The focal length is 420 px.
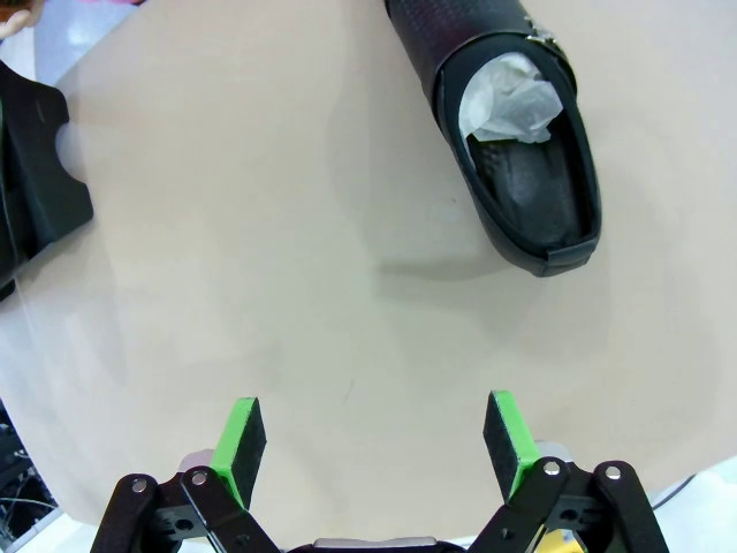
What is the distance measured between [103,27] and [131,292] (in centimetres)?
28.8

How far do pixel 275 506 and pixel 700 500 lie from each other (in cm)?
52.2

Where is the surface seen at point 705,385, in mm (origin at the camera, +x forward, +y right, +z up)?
(262, 281, -84)

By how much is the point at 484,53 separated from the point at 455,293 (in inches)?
6.72

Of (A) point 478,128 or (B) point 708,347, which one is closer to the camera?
(A) point 478,128

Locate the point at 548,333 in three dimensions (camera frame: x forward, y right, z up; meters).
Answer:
(0.288, 0.132, -0.035)

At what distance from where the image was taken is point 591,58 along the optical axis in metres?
0.234

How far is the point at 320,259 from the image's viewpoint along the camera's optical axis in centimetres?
31.7

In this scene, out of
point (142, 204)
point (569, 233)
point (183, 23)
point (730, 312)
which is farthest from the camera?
point (142, 204)

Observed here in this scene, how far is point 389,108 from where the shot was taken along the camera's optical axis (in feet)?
0.913

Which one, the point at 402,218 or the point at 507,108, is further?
the point at 402,218

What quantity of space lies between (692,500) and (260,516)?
0.535 meters

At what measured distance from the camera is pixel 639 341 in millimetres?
271

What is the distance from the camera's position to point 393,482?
0.350 m

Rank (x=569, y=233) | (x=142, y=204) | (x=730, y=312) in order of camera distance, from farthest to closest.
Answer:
(x=142, y=204), (x=730, y=312), (x=569, y=233)

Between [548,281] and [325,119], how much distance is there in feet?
0.655

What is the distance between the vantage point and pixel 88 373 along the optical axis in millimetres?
423

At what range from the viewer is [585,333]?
28.1 centimetres

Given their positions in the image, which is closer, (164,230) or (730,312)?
(730,312)

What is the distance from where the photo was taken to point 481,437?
0.319 m

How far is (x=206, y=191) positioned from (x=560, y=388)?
12.85 inches

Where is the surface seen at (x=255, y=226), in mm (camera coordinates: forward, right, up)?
(323, -91, 47)

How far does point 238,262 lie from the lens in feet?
1.097
